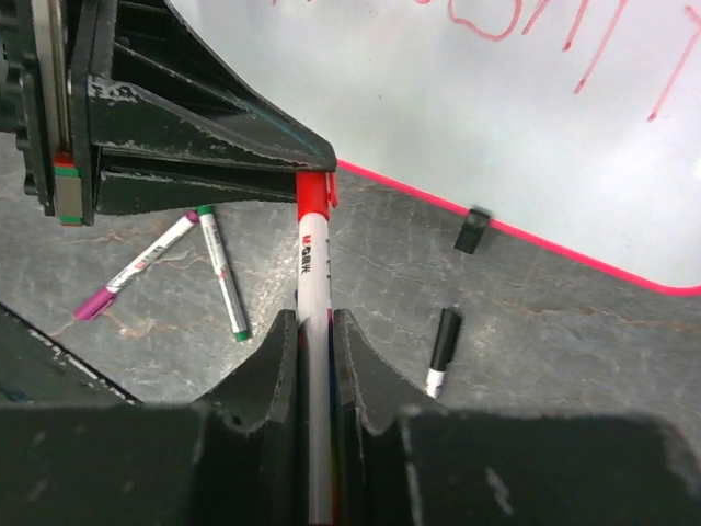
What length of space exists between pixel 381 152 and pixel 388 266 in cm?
8.2

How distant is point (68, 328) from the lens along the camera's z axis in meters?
0.395

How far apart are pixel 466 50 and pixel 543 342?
7.43 inches

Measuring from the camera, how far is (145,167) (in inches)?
5.88

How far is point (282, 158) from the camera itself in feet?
0.521

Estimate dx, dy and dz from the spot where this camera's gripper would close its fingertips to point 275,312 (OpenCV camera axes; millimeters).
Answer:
(-47, 20, 205)

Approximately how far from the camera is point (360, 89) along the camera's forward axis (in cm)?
27.3

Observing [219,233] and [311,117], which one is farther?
[219,233]

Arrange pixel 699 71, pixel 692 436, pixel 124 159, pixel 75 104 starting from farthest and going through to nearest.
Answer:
pixel 692 436 → pixel 699 71 → pixel 124 159 → pixel 75 104

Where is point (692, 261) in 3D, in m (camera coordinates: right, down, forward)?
(0.177, -0.001, 0.254)

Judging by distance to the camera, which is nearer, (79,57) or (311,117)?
(79,57)

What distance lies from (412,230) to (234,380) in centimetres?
25.6

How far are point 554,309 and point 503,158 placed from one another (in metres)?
0.112

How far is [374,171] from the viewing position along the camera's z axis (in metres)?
0.308

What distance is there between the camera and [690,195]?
0.233 metres

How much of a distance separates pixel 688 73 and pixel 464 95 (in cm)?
9.3

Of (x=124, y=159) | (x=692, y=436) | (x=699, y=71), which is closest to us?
(x=124, y=159)

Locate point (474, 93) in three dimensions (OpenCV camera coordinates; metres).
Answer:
(0.063, -0.087, 0.246)

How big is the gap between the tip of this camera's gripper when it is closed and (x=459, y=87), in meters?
0.160

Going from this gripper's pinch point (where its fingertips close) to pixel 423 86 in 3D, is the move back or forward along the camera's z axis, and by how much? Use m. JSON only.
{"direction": "forward", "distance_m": 0.106}

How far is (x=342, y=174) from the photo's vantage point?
1.120 feet

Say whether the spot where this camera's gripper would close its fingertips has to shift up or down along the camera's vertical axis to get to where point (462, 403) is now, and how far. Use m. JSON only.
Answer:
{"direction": "down", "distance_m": 0.078}

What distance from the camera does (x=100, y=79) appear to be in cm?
12.4

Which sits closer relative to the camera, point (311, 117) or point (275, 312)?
point (311, 117)

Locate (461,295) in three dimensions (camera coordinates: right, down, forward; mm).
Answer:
(75, 22, 326)

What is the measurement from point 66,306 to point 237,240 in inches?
6.79

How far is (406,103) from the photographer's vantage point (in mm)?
266
